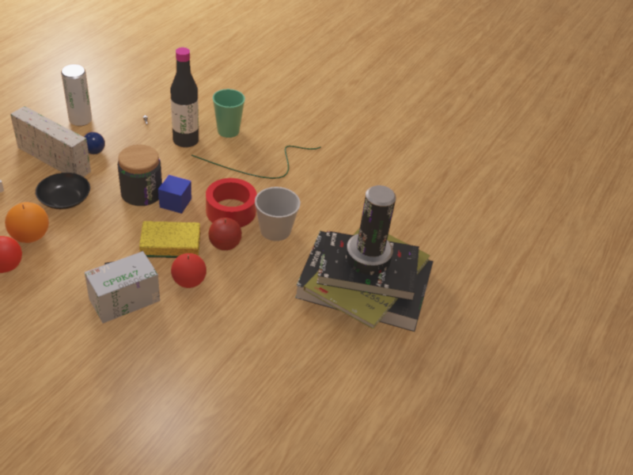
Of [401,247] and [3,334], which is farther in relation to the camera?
[401,247]

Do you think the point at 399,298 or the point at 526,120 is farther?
the point at 526,120

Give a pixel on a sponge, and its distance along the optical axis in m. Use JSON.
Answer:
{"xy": [169, 239], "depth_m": 1.497}

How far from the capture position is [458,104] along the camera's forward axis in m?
1.975

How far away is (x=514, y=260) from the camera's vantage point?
5.201 feet

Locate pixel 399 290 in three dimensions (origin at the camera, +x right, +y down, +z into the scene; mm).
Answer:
(152, 97, 1406)

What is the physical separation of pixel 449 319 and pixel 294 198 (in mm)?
389

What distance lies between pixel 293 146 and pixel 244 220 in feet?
0.954

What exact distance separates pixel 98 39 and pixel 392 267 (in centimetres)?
110.0

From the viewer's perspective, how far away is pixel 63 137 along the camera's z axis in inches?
62.77

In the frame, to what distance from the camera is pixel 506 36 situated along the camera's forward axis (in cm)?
225.2

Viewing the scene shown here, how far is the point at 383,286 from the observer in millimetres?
1404

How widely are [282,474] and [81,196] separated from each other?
741mm

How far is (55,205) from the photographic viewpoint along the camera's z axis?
1574 millimetres

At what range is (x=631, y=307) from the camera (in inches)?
59.80

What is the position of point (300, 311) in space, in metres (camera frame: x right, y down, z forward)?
(-0.030, 0.138, 1.436)

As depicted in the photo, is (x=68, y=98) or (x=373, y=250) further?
(x=68, y=98)

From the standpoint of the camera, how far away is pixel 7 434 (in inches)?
47.41
